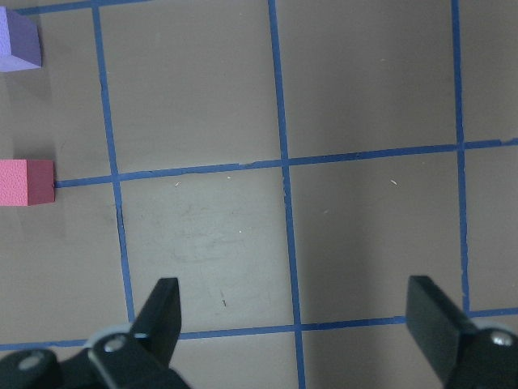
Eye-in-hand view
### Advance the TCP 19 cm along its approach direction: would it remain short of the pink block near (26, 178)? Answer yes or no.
Yes.

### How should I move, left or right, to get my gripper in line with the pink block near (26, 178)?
Left.

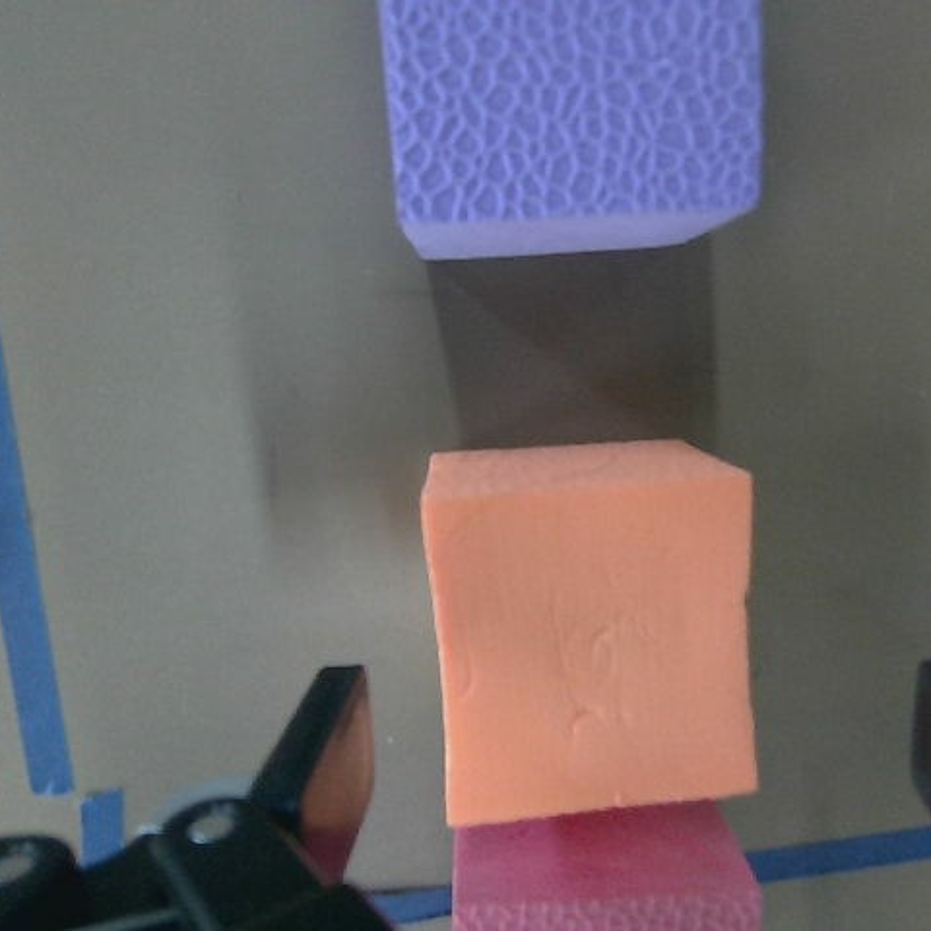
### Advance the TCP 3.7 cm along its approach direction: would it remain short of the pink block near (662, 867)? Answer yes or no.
No.

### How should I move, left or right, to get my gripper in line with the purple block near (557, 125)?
Left.

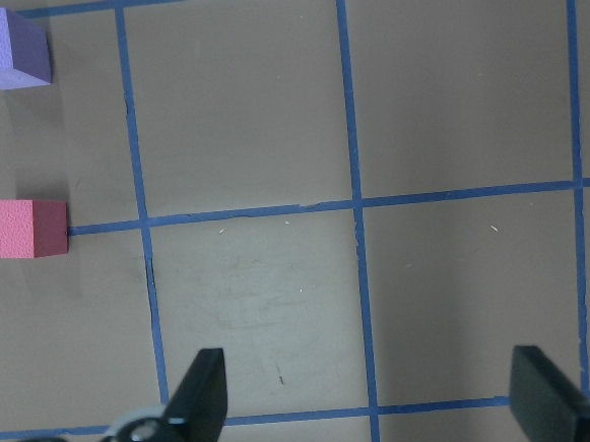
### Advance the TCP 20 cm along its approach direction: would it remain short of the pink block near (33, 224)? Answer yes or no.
Yes.

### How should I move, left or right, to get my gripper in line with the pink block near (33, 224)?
Left.

